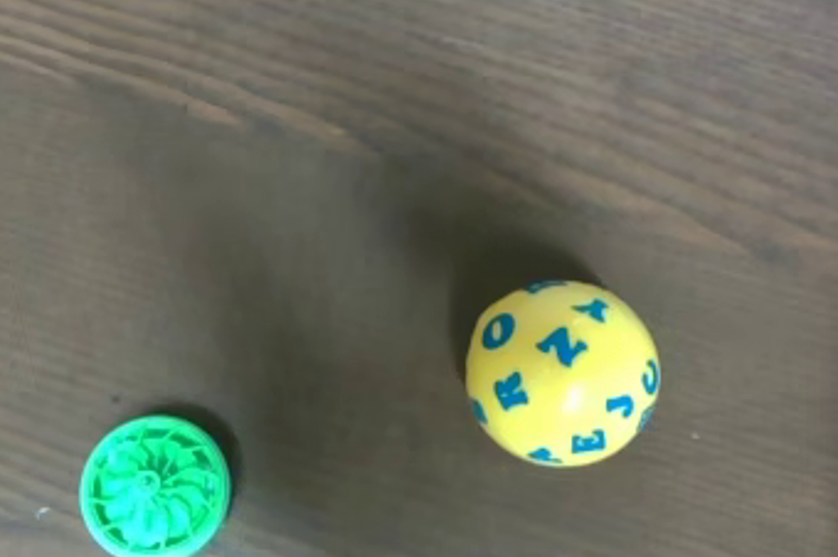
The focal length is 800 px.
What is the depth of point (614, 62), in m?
0.360
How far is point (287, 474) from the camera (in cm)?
30.5
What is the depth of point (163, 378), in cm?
31.3
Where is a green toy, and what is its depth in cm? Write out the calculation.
Location: (154, 481)
Edge pixels: (80, 491), (230, 491)
Size in the image = 230 - 80 = 150 px
Real size ≈ 5.2 cm
Depth = focal length · real size / size in the image = 800 · 5.2 / 150 = 27.7 cm
